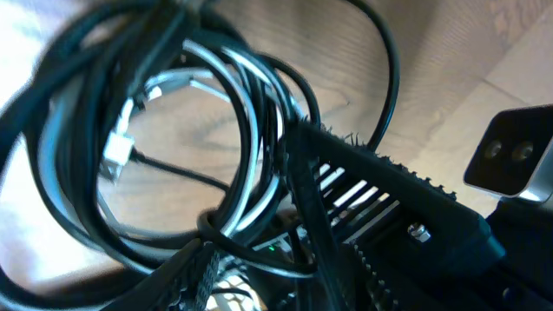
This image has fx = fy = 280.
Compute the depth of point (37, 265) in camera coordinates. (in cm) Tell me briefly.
In camera coordinates, point (37, 265) has a depth of 19.9 cm.
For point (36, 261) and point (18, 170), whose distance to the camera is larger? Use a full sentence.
Between point (36, 261) and point (18, 170), the greater distance from the camera belongs to point (36, 261).
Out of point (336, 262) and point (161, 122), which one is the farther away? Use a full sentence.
Of point (336, 262) and point (161, 122), the more distant from the viewpoint is point (161, 122).
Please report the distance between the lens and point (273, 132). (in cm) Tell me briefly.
Point (273, 132) appears at a camera distance of 12.3 cm.
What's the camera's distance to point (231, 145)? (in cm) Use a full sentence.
As far as I can tell, point (231, 145) is 24.5 cm from the camera.
